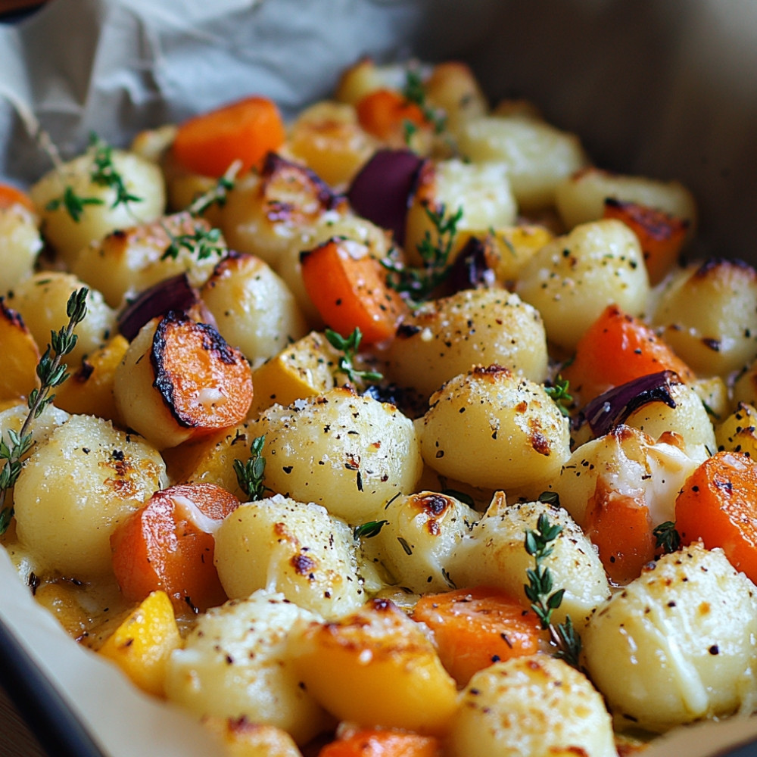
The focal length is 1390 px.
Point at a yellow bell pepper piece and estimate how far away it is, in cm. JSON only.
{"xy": [145, 643], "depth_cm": 22.9}
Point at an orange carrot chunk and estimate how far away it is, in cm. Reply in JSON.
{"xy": [478, 628], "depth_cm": 23.3}
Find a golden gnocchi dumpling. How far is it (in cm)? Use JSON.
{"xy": [340, 453], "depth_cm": 25.5}
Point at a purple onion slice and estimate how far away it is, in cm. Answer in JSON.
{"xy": [626, 401], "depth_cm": 27.4}
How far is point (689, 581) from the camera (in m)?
0.231
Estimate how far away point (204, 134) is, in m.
0.363
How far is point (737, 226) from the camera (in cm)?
35.9
